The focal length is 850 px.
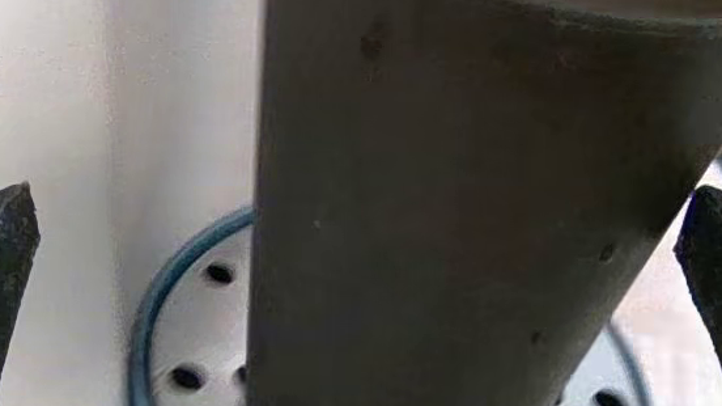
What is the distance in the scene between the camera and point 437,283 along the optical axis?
121 millimetres

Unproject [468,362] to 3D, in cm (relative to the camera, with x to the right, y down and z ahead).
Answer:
(1.6, 2.5, 13.2)

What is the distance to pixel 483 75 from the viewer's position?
9.8 cm

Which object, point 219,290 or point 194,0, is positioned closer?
point 194,0

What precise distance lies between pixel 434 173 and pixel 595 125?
20mm

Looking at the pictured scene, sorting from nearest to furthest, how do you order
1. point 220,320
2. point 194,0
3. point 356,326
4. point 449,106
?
1. point 449,106
2. point 356,326
3. point 194,0
4. point 220,320

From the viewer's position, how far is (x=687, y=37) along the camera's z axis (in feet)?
0.312

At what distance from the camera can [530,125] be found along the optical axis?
0.101 m

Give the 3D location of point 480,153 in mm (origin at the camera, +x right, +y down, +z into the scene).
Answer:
(14, -6, 105)

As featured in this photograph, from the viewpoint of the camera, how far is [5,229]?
0.393 feet

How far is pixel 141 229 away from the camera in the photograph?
17.8cm

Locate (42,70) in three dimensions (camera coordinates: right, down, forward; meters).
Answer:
(-0.048, -0.020, 0.125)

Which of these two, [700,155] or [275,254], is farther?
[275,254]

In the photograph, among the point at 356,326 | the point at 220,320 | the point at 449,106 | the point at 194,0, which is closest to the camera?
the point at 449,106

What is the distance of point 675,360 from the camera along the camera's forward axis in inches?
11.70

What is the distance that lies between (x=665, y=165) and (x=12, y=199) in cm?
9.1

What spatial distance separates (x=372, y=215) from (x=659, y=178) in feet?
0.122

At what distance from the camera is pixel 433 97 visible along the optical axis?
0.102 m

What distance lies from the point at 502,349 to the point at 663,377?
0.181 m

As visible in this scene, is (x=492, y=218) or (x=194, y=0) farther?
(x=194, y=0)

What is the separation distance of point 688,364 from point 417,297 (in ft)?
0.672

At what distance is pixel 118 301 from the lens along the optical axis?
0.555 ft

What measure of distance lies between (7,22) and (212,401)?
0.098 m
